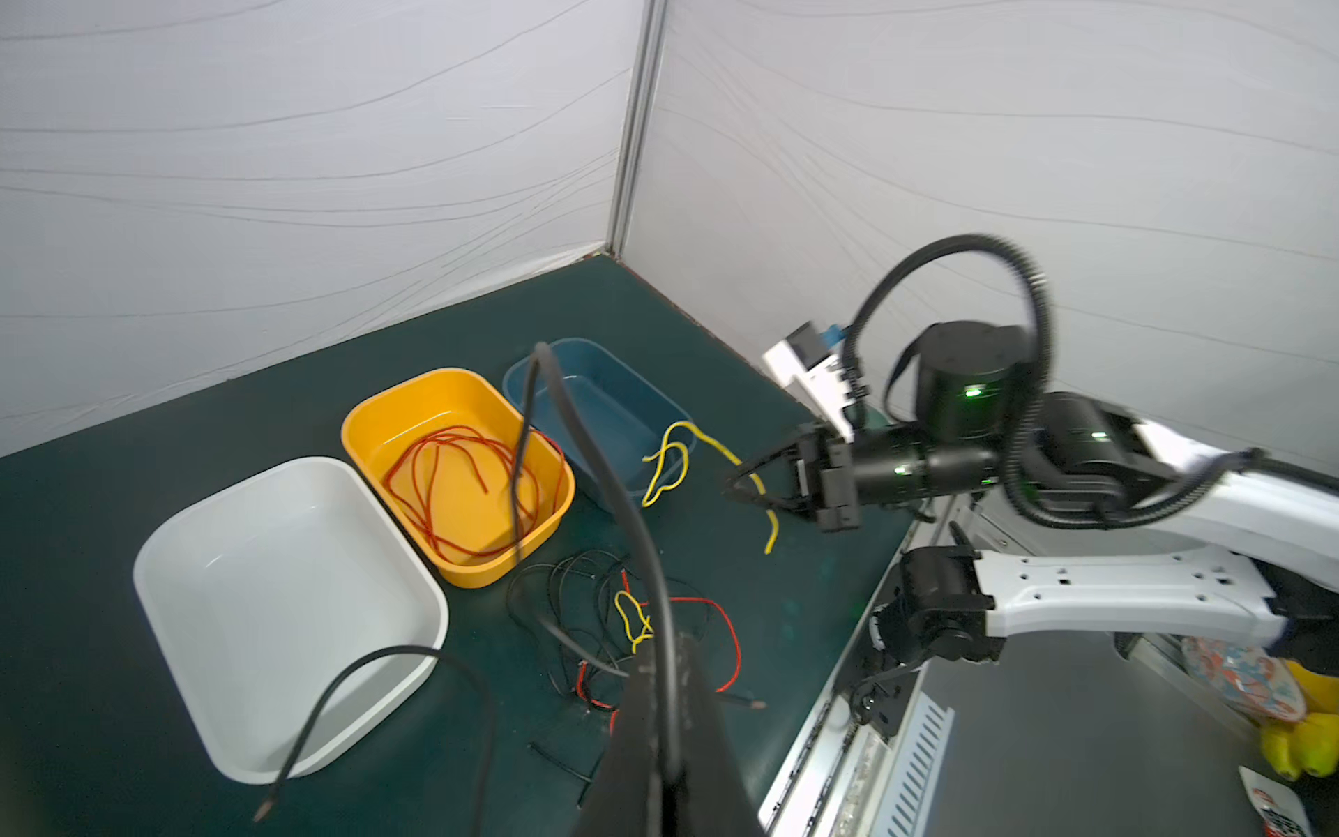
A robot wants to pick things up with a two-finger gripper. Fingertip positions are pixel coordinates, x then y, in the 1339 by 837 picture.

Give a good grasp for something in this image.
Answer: [[129, 652], [221, 612]]

